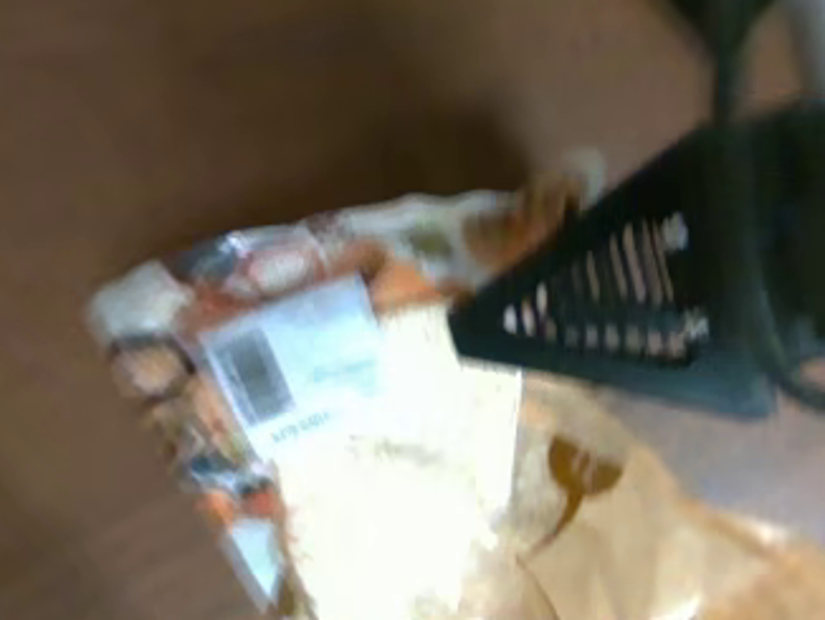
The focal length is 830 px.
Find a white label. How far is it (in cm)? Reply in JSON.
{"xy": [289, 355], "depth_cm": 21.8}
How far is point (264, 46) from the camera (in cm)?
25.3
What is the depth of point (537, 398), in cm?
25.5
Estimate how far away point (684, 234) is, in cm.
18.2
